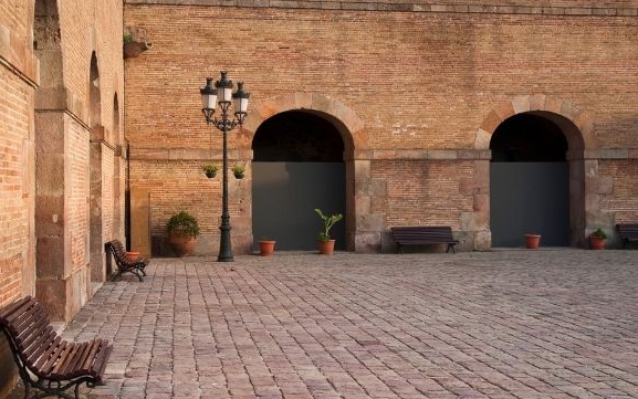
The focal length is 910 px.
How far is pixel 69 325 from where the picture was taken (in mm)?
9394

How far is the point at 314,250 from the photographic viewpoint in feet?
70.3

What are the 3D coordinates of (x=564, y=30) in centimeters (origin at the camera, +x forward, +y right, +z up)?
(2105, 572, 394)

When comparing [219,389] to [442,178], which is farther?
[442,178]

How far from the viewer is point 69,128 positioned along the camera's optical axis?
975 centimetres

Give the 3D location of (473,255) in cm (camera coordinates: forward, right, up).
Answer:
(1969, 335, -122)

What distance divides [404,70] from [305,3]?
266 centimetres

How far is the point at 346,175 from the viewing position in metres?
21.2

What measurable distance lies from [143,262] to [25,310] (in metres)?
8.41

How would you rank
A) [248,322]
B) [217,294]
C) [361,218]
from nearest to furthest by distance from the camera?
[248,322] < [217,294] < [361,218]

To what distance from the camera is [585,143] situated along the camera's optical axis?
21.1 meters

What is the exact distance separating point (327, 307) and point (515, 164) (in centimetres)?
1253

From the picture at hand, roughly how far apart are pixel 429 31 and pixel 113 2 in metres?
7.35

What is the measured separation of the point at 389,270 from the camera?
16153mm

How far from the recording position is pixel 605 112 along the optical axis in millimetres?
21154

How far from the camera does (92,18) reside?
12.7m

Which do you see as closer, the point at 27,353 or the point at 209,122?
the point at 27,353

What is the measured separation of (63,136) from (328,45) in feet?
37.8

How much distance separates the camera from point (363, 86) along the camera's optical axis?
20.3 metres

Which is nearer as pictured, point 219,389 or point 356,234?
point 219,389

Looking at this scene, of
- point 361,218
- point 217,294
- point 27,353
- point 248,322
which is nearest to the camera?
point 27,353

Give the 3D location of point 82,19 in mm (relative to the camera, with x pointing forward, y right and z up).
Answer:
(11392, -2989, 2277)

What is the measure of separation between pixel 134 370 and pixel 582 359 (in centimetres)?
363
